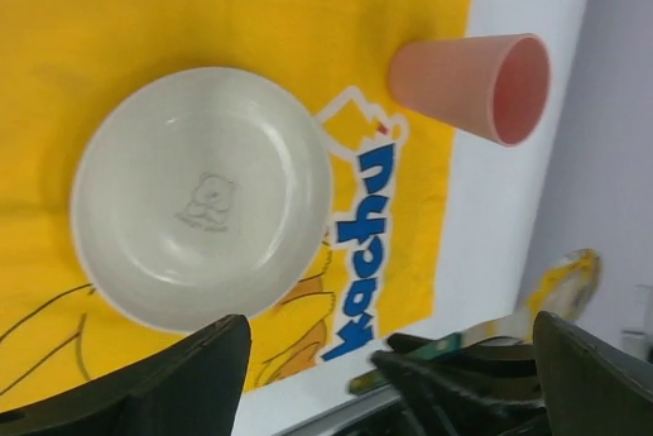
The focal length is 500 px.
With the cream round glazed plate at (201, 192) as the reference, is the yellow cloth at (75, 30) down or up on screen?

up

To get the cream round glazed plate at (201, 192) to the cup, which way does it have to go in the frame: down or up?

up

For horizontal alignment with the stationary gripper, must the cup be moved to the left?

yep

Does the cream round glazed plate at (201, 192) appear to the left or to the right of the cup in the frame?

left

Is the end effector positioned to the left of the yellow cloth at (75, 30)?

nope

